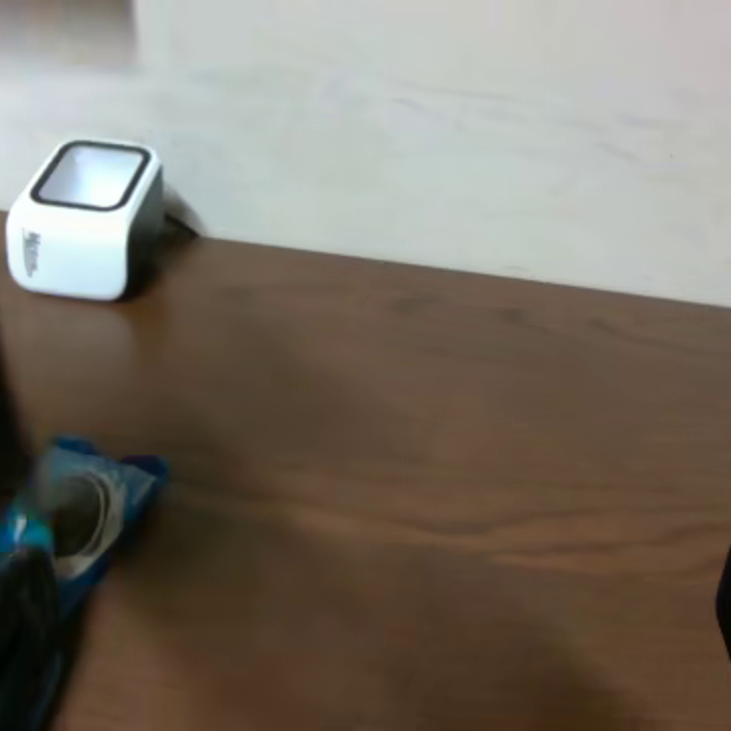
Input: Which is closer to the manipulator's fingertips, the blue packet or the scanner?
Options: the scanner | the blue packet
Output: the blue packet
